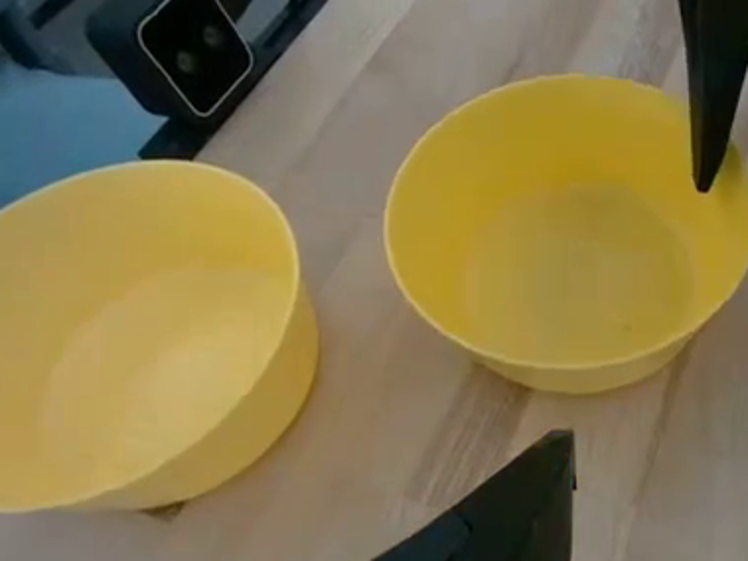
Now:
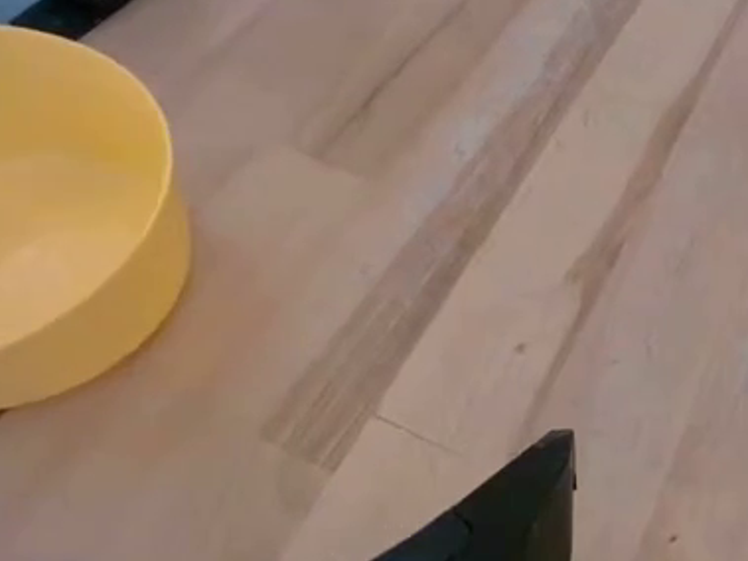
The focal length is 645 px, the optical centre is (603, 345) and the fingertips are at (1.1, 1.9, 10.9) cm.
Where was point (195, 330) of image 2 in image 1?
[332, 407]
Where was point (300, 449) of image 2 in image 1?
[445, 501]
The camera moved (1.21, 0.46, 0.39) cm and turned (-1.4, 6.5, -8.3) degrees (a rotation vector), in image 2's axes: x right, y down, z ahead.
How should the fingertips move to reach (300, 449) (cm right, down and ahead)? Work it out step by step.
Match in image 1: (445, 501)
Lens distortion: small
Without the rotation = (445, 501) rotated by (1.4, -6.5, 8.3) degrees = (345, 459)
Disparity in x = 345 - 300 = 45 px
Pixels from centre = 345 - 603 = -258 px
Depth = (focal length × move right - pixels from centre × move ahead) / disparity = (645 × 1.21 - (-258) × 0.39) / 45 = (780.45 - (-100.62)) / 45 = 881.07 / 45 = 19.6 cm
Right of the camera = (x - centre x) × depth / focal length = (300 - 603) × 19.6 / 645 = -9.2 cm
Down from the camera = (y - centre y) × depth / focal length = (449 - 345) × 19.6 / 645 = 3.2 cm
From the fingertips = (right, down, depth) - fingertips = (-9.2, 3.2, 19.6) - (1.1, 1.9, 10.9) = (-10.3, 1.3, 8.7) cm
Between the fingers? no
